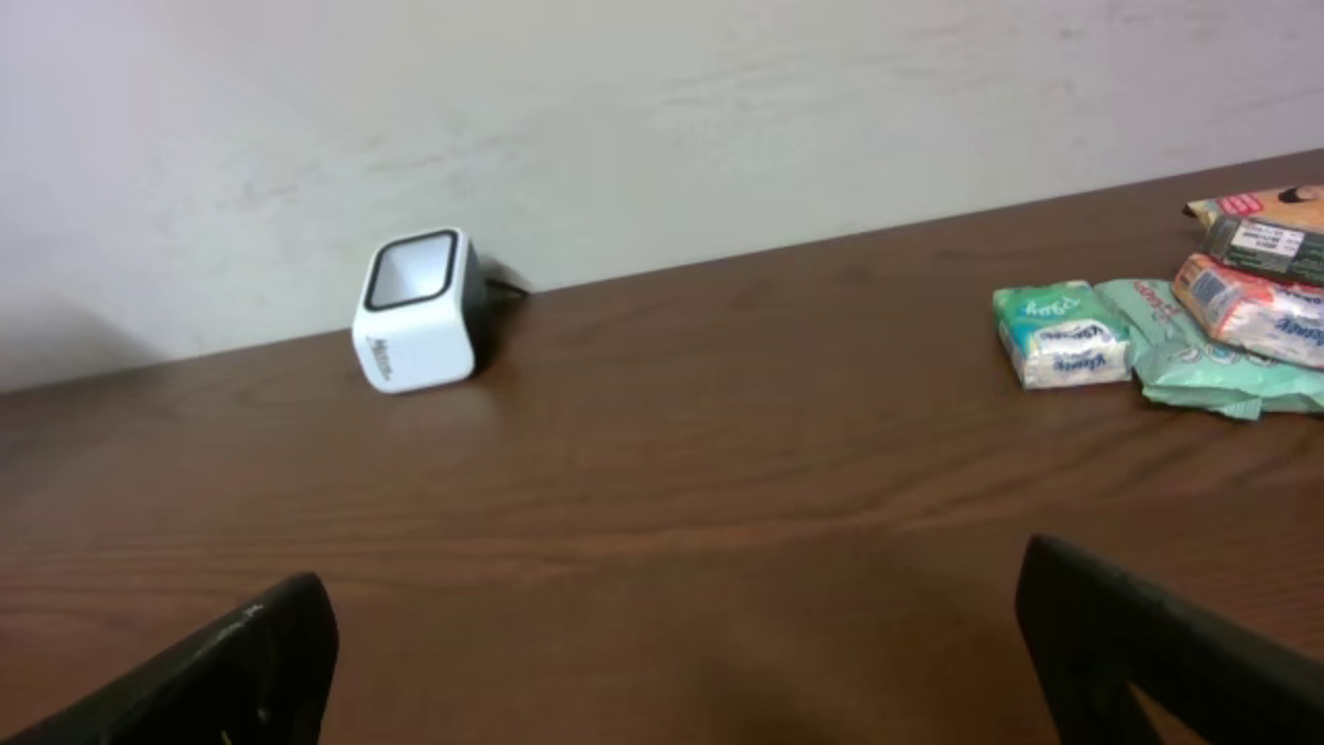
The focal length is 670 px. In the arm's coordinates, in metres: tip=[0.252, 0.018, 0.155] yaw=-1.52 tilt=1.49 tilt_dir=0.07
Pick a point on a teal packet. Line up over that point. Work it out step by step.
Teal packet: pixel (1196, 373)
Where the gripper would land: below the picture
Offset right in the picture ≈ 0.238 m
Offset up in the picture ≈ 0.214 m
Picture right, in the arm's axes = (cos(yaw), sin(yaw)) = (cos(-1.52), sin(-1.52)) = (0.051, -0.999)
Picture up, in the arm's axes = (-sin(yaw), cos(yaw)) = (0.999, 0.051)
Move = offset right × picture right + offset up × picture up = 0.238 × (0.051, -0.999) + 0.214 × (0.999, 0.051) = (0.226, -0.227) m
New position = tip + move = (0.252, 0.018) + (0.226, -0.227) = (0.478, -0.209) m
Length of the move = √(0.226² + (-0.227)²) = 0.320 m
Lined up before moving (within 0.02 m)? 0.320 ≥ 0.02, so no
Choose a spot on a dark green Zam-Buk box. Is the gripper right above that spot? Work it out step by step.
Dark green Zam-Buk box: pixel (1275, 251)
Where the gripper would land: below the picture
Offset right in the picture ≈ 0.288 m
Offset up in the picture ≈ 0.247 m
Picture right, in the arm's axes = (cos(yaw), sin(yaw)) = (cos(-1.52), sin(-1.52)) = (0.051, -0.999)
Picture up, in the arm's axes = (-sin(yaw), cos(yaw)) = (0.999, 0.051)
Move = offset right × picture right + offset up × picture up = 0.288 × (0.051, -0.999) + 0.247 × (0.999, 0.051) = (0.261, -0.275) m
New position = tip + move = (0.252, 0.018) + (0.261, -0.275) = (0.513, -0.257) m
Length of the move = √(0.261² + (-0.275)²) = 0.379 m
Lined up (within 0.02 m)? 0.379 ≥ 0.02, so no
